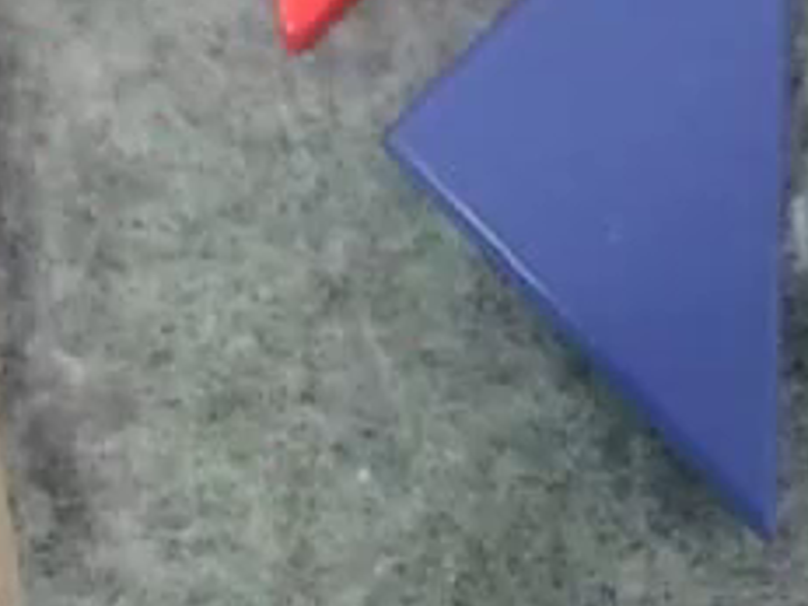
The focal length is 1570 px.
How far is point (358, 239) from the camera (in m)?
0.141
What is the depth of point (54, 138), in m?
0.137
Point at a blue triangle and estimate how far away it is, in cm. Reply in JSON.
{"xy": [610, 138], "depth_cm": 13.4}
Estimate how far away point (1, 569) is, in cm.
13.6
